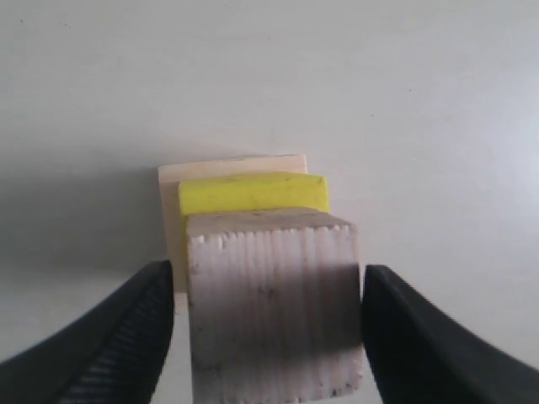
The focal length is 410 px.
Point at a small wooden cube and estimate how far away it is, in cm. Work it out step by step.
Pixel: (274, 273)
Opposite edges: (190, 309), (359, 303)
Apparent span = sqrt((359 - 190)^2 + (309 - 303)^2) = 169 px
Physical span: about 4.7 cm
Depth = focal length * physical span / apparent span = 410 * 4.7 / 169 = 11.4 cm
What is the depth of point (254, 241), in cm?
11.2
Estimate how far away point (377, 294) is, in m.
0.105
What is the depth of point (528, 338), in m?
0.366
